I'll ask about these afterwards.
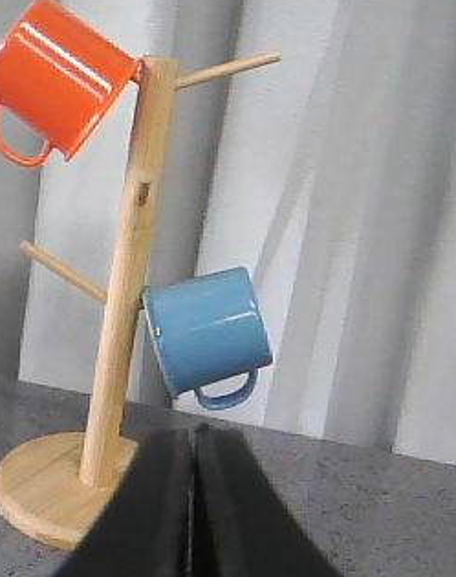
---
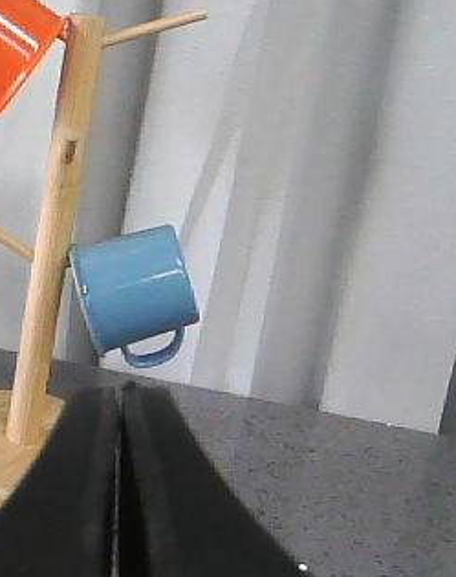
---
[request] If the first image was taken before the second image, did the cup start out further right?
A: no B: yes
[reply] B: yes
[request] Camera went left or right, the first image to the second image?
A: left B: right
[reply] B: right
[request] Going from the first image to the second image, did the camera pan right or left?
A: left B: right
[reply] B: right
